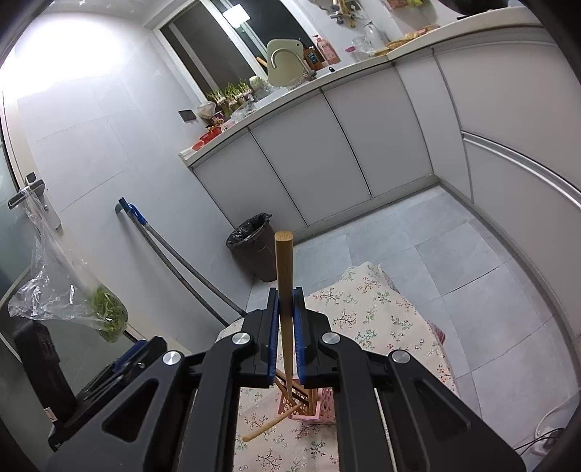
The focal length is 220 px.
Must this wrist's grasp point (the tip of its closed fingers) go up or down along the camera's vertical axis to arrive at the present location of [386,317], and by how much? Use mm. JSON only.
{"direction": "down", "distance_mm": 126}

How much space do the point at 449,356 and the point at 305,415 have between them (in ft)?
1.55

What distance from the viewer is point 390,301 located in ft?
1.48

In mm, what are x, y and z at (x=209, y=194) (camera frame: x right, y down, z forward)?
(-443, -258, 1213)

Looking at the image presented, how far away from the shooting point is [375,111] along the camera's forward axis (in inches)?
34.88

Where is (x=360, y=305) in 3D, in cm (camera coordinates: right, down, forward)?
(16.8, 15.0, 47.3)

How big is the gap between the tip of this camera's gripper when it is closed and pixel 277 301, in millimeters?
25

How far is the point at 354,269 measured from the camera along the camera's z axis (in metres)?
0.59

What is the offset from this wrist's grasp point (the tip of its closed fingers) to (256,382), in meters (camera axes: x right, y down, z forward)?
(-0.011, 0.012, -0.064)

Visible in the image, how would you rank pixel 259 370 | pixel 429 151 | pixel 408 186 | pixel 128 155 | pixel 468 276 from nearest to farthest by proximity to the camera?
1. pixel 259 370
2. pixel 468 276
3. pixel 128 155
4. pixel 429 151
5. pixel 408 186

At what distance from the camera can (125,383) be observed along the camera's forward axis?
0.340 feet

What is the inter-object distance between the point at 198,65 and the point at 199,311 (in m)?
1.83

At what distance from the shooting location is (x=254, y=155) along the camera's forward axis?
3.521ft

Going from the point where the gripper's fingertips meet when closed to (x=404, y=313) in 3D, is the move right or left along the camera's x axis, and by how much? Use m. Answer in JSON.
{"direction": "right", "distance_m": 0.252}

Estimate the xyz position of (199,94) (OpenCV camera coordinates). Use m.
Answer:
(-0.706, -1.176, 1.426)

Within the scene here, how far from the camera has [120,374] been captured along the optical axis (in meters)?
0.11

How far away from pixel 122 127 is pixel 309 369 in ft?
3.75

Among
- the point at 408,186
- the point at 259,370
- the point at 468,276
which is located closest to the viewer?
the point at 259,370

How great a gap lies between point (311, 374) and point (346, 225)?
1245mm

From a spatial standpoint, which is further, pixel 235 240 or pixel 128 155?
pixel 235 240

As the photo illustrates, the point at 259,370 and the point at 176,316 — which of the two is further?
the point at 176,316

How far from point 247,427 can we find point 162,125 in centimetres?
137.3

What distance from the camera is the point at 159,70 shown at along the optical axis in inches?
43.12

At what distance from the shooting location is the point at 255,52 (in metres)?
1.25

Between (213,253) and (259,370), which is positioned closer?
(259,370)

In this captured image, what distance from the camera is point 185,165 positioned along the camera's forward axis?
1.09 meters

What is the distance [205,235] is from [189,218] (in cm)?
12.3
